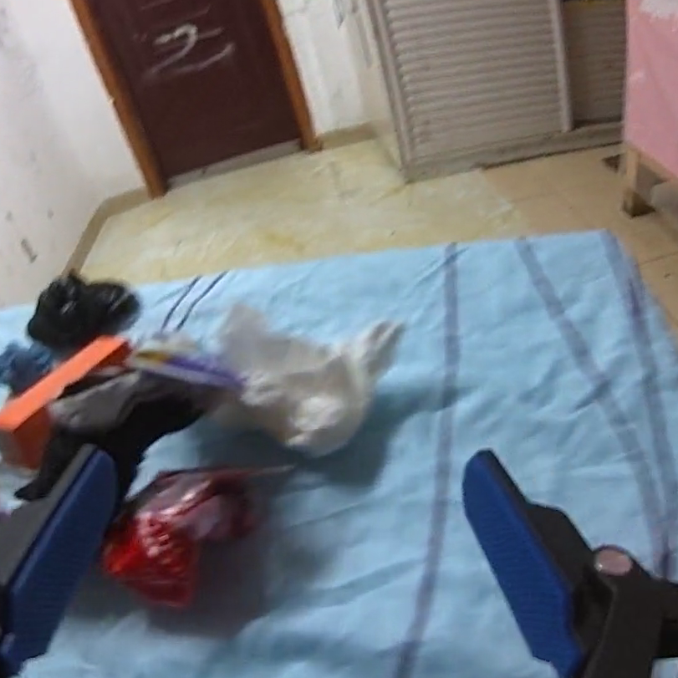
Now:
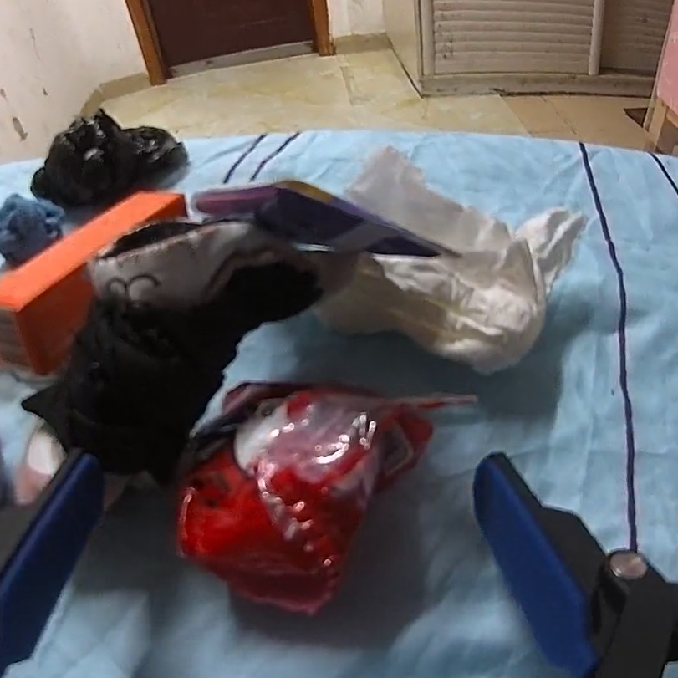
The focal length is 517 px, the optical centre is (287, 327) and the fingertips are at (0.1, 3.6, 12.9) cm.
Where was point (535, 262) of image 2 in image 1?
[357, 369]
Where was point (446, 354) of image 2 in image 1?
[291, 445]
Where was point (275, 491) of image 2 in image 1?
[149, 531]
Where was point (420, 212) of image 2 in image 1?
[266, 348]
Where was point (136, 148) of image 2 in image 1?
[100, 300]
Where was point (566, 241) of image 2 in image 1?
[389, 346]
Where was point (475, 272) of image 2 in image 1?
[303, 385]
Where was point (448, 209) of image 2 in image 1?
[284, 342]
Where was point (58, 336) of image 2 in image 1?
[39, 446]
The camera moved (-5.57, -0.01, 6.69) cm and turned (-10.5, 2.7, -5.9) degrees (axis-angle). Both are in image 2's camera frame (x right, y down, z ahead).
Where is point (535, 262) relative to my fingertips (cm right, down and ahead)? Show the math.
Same point in image 1: (357, 369)
Lens distortion: too large to triangulate
Estimated depth ≈ 14.1 cm
Right of the camera ≈ 7.4 cm
Down from the camera ≈ -1.9 cm
Offset = (right, down, depth) - fingertips = (7.4, -1.9, 14.1) - (0.1, 3.6, 12.9) = (7.3, -5.5, 1.2) cm
Between the fingers? no
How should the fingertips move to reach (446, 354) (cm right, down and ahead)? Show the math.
Same point in image 1: (291, 445)
Lens distortion: small
Without the rotation = (291, 445) rotated by (10.5, -2.7, 5.9) degrees = (260, 347)
Parallax in x = 260 - 446 = -186 px
Pixels from centre = 260 - 287 = -27 px
Depth = (focal length × move right - pixels from centre × move ahead) / parallax = (517 × (-5.57) - (-27) × 6.69) / (-186) = (-2879.69 - (-180.63)) / (-186) = -2699.06 / (-186) = 14.5 cm
Right of the camera = (x - centre x) × depth / focal length = (446 - 287) × 14.5 / 517 = 4.5 cm
Down from the camera = (y - centre y) × depth / focal length = (354 - 327) × 14.5 / 517 = 0.8 cm
Offset = (right, down, depth) - fingertips = (4.5, 0.8, 14.5) - (0.1, 3.6, 12.9) = (4.4, -2.8, 1.6) cm
Between the fingers? no
